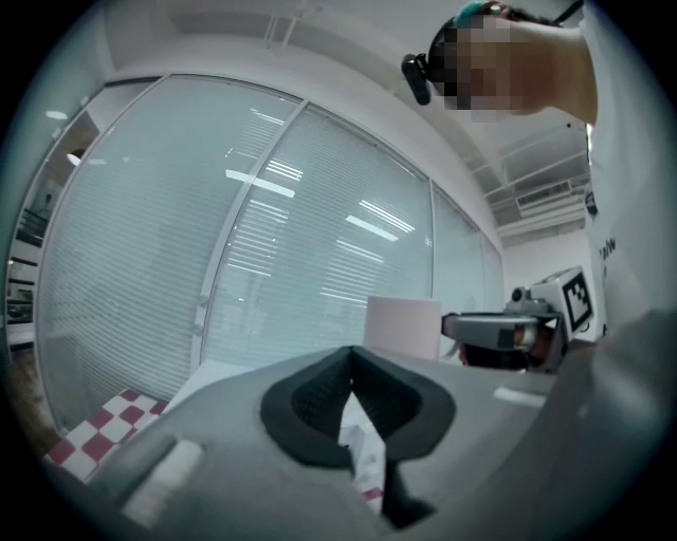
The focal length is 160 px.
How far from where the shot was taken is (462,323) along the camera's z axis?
13.5 cm

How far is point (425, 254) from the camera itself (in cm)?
106.8

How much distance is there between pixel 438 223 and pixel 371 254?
83.2 centimetres

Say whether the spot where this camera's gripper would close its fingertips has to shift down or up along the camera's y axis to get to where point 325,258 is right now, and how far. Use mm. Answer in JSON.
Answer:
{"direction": "up", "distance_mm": 104}

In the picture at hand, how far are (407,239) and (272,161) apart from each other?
2.982ft

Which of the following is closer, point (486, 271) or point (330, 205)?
point (330, 205)

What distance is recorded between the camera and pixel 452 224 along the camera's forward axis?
1351 mm

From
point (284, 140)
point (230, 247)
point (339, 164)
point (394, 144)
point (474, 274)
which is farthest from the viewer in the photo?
point (474, 274)

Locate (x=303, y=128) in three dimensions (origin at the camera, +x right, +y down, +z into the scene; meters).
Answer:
(-0.228, -0.852, 0.760)

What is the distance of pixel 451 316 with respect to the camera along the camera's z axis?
15.2 cm

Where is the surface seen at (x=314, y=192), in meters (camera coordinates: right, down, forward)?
(-0.130, -0.381, 0.739)

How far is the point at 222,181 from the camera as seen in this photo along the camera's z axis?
52.9 centimetres

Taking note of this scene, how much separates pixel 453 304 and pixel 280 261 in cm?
134.4

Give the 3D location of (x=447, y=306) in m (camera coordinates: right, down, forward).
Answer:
(0.856, 0.300, 1.121)

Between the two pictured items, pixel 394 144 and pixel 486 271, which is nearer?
pixel 394 144

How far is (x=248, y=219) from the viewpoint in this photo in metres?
0.58

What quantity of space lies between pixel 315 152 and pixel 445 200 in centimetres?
136.2

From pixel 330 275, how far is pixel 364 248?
0.24 metres

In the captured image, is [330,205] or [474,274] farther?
[474,274]

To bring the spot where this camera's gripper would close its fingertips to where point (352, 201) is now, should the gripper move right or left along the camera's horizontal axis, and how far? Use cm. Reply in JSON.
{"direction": "right", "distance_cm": 5.7}

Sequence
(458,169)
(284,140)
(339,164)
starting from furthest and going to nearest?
(458,169)
(339,164)
(284,140)

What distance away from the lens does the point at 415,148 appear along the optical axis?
4.207 ft

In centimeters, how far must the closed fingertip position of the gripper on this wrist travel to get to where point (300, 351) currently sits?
59.7

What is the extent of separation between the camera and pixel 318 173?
2.514 ft

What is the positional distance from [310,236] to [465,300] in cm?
151.8

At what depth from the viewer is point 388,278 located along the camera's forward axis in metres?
0.87

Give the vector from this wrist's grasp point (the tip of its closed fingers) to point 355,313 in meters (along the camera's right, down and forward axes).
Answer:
(0.064, 0.157, 0.637)
